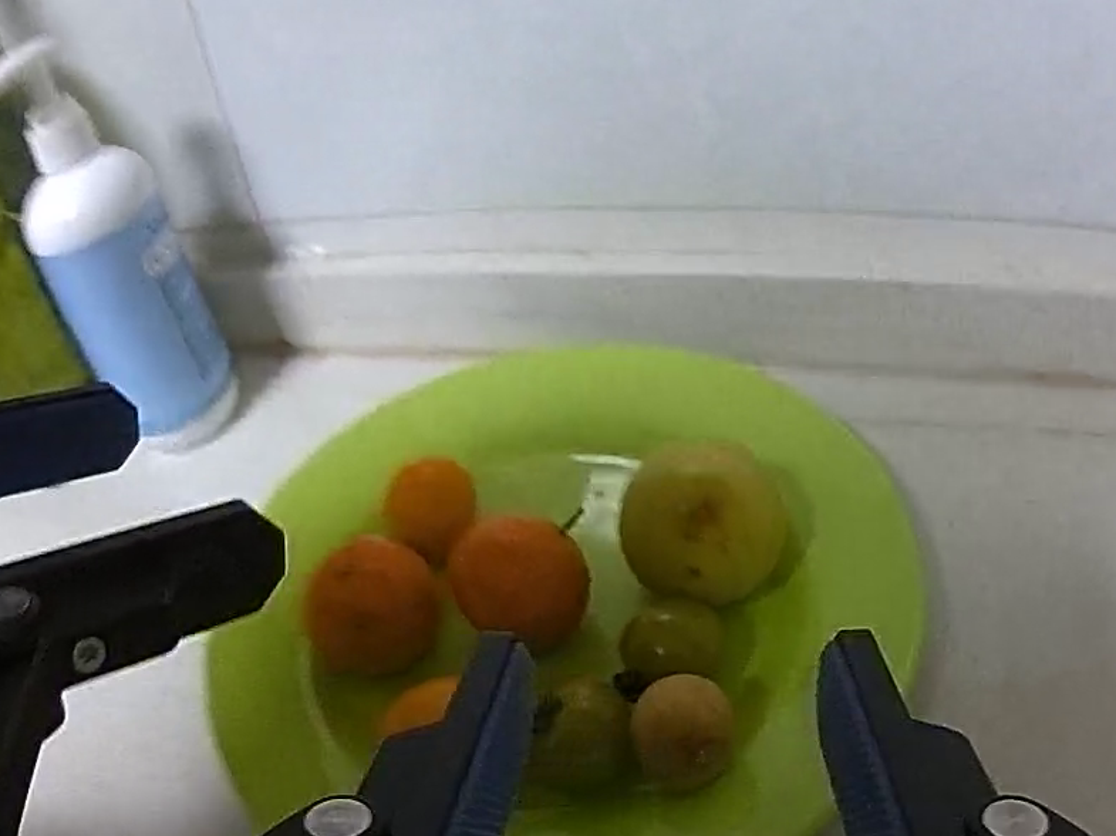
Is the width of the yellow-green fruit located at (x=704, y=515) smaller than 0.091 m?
Yes.
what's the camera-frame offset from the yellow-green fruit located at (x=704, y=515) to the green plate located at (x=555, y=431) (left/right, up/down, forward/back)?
0.051 m left, 0.021 m up, 0.087 m forward.
